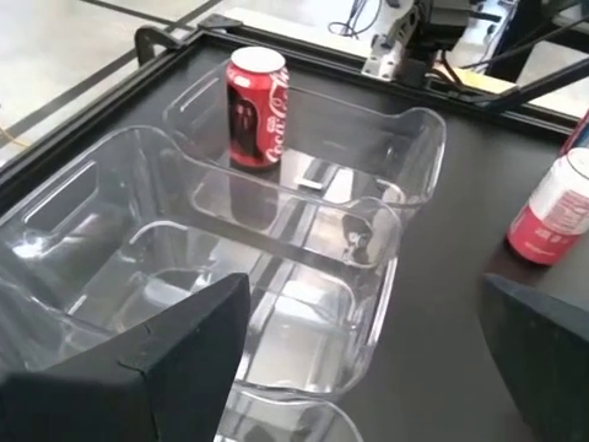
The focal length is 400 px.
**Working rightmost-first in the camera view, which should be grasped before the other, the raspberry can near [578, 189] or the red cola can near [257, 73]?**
the raspberry can

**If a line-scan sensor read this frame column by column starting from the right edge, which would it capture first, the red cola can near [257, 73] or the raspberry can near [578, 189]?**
the raspberry can

